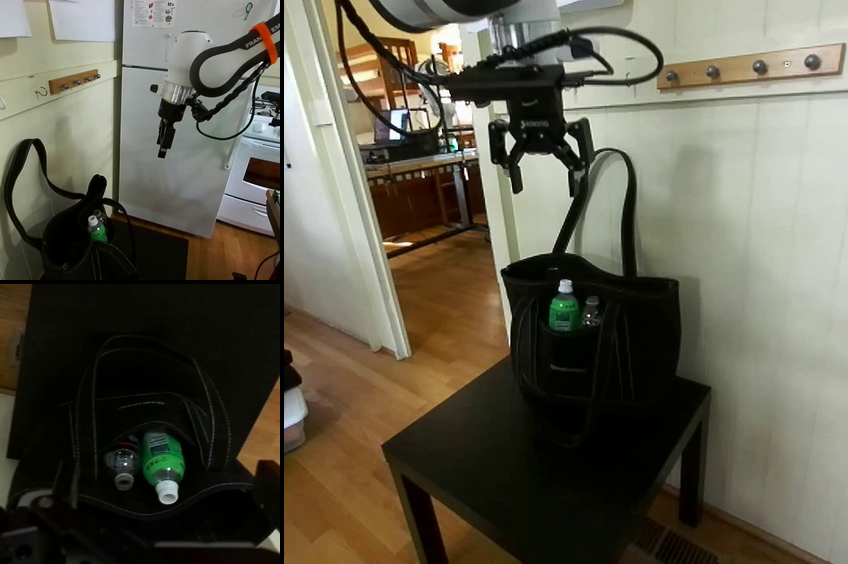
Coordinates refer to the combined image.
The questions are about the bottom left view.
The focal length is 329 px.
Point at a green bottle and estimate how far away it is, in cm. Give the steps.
Position in the image: (163, 460)
Edges: (141, 467), (185, 467)
Apparent size = 185 - 141 = 44 px
Actual size: about 6.4 cm
Distance = focal length * actual size / apparent size = 329 * 6.4 / 44 = 47.9 cm
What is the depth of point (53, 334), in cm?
65.0
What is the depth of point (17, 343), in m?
1.105
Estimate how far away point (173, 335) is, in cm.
65.8
